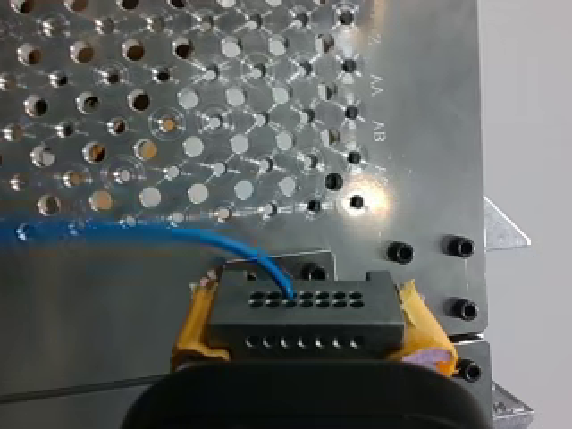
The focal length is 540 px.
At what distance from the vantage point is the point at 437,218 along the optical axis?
0.820 ft

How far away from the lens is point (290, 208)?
239mm

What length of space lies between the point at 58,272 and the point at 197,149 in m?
0.077

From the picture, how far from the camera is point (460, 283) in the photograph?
10.00 inches

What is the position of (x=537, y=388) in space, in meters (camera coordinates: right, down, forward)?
(0.138, 0.096, 0.292)

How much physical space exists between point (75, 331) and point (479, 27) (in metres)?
0.230

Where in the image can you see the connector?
(308, 313)

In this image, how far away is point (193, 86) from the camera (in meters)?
0.229

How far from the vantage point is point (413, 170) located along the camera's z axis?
9.70 inches

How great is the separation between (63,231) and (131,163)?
3.9 centimetres

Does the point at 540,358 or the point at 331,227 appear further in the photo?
the point at 540,358

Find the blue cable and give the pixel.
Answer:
(172,235)

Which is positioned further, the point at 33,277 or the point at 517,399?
the point at 517,399

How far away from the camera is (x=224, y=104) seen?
0.231 metres

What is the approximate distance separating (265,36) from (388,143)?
0.234ft

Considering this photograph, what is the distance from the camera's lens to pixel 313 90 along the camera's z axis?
0.237 metres

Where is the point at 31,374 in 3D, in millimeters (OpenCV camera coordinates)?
(-107, 67, 227)

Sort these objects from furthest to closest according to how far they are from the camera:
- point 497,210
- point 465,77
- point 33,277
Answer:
point 497,210, point 465,77, point 33,277

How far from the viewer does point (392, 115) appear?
9.56 inches
